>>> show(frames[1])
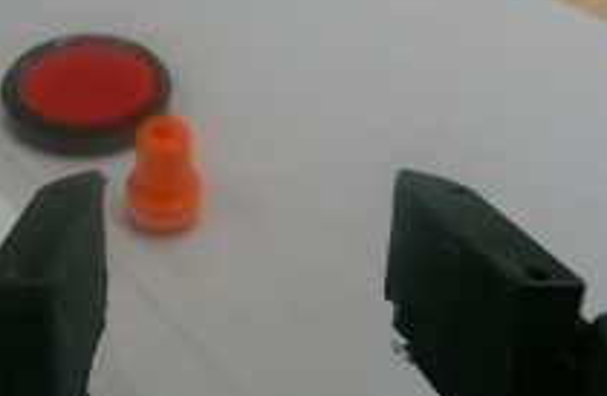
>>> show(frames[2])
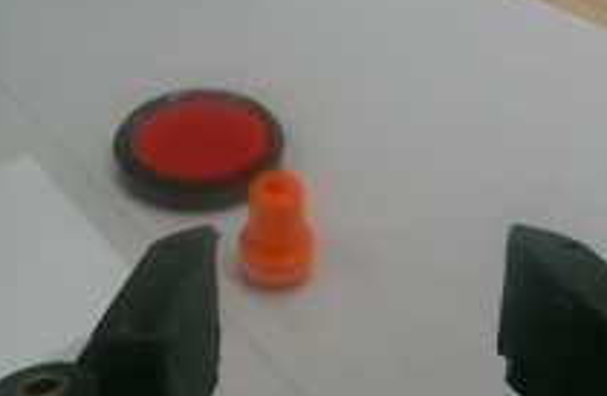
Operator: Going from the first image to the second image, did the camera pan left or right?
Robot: Left
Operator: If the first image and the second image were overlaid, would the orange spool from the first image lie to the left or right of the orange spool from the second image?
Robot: Left
